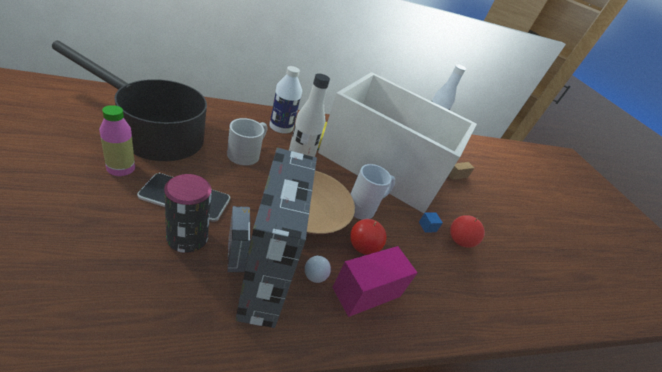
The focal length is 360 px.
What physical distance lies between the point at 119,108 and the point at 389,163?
54.6cm

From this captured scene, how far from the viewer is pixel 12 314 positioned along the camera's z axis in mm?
456

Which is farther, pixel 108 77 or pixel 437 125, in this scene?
pixel 437 125

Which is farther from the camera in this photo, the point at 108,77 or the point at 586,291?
the point at 586,291

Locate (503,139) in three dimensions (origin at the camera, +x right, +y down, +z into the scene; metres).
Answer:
(0.614, -0.164, 1.266)

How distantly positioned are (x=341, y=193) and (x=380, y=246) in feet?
0.509

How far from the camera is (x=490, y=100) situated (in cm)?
157.5

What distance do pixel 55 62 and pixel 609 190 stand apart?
1.870 m

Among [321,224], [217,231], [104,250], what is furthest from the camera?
[321,224]

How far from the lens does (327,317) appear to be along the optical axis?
0.571 meters

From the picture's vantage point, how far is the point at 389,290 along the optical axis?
23.04 inches

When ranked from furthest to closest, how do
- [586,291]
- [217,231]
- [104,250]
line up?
1. [586,291]
2. [217,231]
3. [104,250]

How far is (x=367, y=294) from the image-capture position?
54.8 centimetres

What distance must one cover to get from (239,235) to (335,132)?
1.303 feet

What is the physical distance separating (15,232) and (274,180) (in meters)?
0.416

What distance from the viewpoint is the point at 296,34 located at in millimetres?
1223

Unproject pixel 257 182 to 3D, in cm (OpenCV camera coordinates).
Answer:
(-15.7, -0.7, 76.0)

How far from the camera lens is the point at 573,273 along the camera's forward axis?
32.25 inches

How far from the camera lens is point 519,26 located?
6.687ft

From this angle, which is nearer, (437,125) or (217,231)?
(217,231)

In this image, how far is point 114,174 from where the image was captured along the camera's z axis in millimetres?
668

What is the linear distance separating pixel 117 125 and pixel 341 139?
1.503ft

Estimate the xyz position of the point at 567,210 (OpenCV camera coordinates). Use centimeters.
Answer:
(68.0, 7.1, 102.1)
